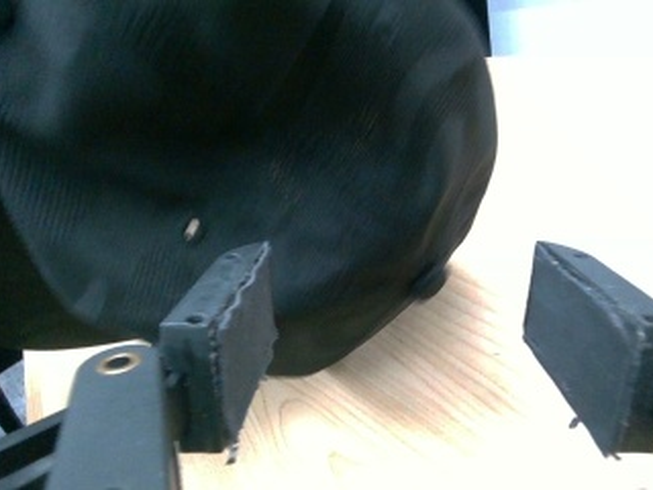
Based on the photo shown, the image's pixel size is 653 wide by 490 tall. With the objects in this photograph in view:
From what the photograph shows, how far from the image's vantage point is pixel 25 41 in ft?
0.360

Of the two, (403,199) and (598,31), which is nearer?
(403,199)

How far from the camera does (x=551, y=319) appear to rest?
90 mm

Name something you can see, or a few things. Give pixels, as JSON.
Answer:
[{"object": "cap", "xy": [239, 133]}]

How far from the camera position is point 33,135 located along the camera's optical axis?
0.118m

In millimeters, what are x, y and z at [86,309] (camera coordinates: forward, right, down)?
(139, -72, 19)

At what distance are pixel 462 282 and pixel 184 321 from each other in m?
0.212

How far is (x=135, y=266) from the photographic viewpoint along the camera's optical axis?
138 mm

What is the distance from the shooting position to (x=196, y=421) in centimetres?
7.3

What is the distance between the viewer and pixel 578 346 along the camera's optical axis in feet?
0.265

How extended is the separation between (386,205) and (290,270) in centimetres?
3.6

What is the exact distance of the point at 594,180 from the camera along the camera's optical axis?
28.9 cm

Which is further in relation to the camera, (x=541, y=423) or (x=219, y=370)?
(x=541, y=423)

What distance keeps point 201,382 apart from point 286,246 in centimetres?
7.1

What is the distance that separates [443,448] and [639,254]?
0.493 feet

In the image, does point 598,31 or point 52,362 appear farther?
point 598,31

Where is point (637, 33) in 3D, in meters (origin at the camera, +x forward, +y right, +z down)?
(1.120, 0.838, -0.571)

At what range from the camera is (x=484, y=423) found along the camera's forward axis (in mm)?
184
